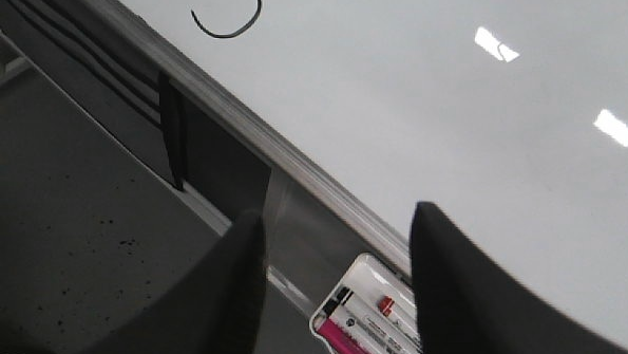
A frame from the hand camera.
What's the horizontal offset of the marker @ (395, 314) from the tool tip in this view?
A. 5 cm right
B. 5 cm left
A
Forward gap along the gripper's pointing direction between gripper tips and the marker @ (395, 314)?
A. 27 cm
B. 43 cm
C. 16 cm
A
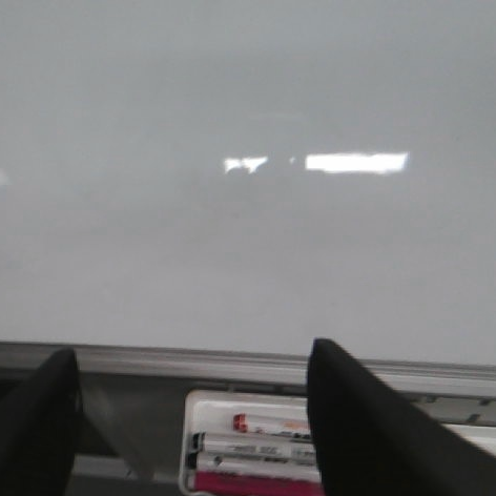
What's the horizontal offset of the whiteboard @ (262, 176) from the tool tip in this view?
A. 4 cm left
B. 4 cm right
B
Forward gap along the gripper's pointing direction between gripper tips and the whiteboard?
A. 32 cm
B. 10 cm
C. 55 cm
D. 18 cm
D
